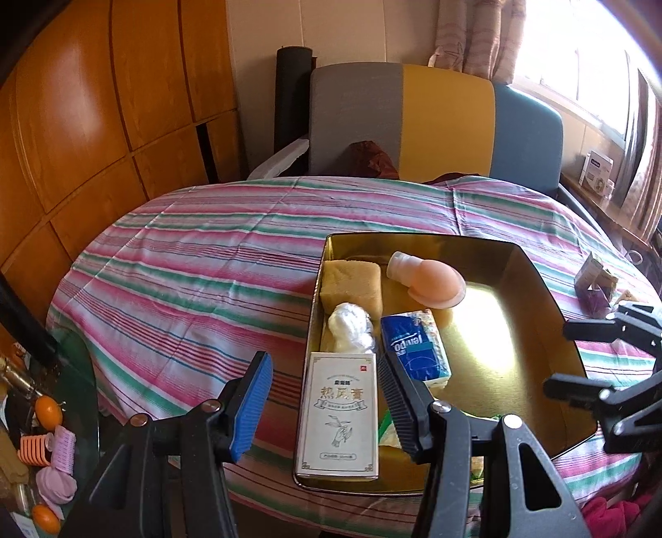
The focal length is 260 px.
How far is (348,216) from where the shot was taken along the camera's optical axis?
1.415 ft

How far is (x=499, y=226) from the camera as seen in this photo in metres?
0.41

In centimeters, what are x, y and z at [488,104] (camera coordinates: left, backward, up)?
(-62.9, -63.5, 71.3)

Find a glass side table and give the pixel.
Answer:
(81, 386)

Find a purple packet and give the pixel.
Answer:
(593,284)

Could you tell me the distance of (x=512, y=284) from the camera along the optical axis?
0.29 m

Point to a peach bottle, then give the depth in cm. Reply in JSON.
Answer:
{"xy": [426, 277], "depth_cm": 25.9}

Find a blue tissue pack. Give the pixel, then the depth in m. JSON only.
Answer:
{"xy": [416, 346], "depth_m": 0.214}

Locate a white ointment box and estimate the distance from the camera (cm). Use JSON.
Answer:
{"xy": [339, 414], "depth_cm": 15.7}

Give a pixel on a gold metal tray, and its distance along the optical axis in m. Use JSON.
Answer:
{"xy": [533, 290], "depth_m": 0.244}

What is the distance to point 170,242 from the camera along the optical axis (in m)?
0.43

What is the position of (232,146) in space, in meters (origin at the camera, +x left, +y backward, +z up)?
(0.501, -1.151, 0.764)

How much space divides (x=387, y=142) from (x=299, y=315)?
87.0 cm

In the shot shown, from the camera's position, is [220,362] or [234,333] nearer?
[220,362]

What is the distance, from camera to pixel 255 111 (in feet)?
3.69

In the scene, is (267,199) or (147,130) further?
(147,130)

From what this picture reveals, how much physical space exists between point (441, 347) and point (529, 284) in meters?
0.17

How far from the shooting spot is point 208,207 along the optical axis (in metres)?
0.52

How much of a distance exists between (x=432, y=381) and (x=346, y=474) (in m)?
0.11

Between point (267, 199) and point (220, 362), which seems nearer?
point (220, 362)

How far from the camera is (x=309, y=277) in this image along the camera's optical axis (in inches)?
13.16

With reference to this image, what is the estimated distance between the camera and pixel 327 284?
0.27 meters

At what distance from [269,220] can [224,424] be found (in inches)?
16.42
